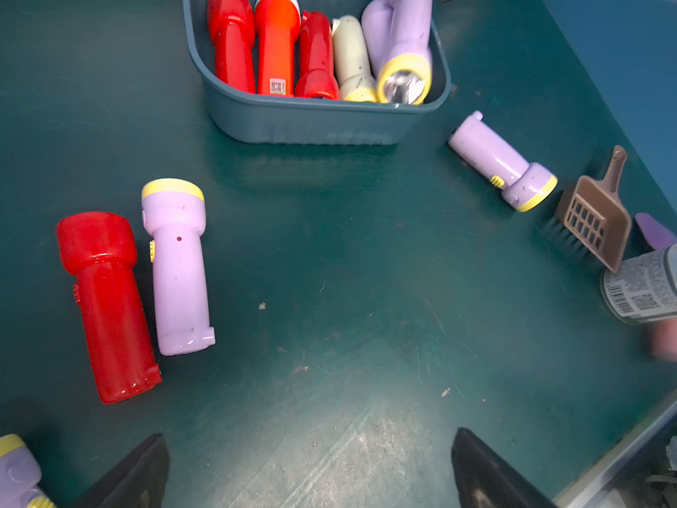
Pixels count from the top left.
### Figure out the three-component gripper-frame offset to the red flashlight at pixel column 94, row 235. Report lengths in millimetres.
left by 142 millimeters, up by 19 millimeters and forward by 113 millimeters

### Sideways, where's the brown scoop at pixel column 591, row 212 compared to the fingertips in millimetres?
right by 347 millimeters

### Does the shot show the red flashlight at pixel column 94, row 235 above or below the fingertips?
above

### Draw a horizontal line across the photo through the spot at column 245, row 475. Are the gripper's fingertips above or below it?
above

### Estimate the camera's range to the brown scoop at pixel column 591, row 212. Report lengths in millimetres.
349 millimeters

